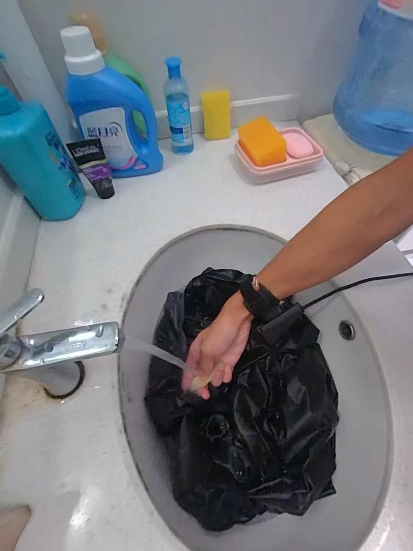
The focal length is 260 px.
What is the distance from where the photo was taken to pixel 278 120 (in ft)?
2.147

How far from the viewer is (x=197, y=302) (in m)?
0.494

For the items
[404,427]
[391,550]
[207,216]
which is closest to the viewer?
[391,550]

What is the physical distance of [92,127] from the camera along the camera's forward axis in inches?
18.15

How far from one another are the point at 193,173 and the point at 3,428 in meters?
0.509

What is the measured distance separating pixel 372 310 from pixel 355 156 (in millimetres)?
381

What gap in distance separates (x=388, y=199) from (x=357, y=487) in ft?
1.122

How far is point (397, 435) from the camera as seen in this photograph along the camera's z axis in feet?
0.937

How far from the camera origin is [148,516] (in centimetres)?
25.3

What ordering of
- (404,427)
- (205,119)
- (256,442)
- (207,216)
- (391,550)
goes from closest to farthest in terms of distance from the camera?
(391,550) → (404,427) → (256,442) → (207,216) → (205,119)

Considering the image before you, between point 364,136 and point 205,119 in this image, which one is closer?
point 364,136

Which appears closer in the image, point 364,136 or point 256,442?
point 256,442

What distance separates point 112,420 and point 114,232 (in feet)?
0.990

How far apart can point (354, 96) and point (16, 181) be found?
616 millimetres

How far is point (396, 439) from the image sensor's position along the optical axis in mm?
283

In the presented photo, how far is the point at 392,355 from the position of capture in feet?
1.083

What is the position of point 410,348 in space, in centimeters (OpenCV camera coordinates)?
(26.0, 9.3, 33.1)

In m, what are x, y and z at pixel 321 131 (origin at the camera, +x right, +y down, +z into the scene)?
(0.275, -0.343, 0.620)

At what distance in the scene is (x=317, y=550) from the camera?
287 mm

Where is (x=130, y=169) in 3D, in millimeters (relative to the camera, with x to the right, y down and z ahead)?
(-156, -216, 531)

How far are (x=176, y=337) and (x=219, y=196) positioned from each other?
28.1 cm

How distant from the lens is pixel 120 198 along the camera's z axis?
509 mm

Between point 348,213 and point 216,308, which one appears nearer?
point 348,213
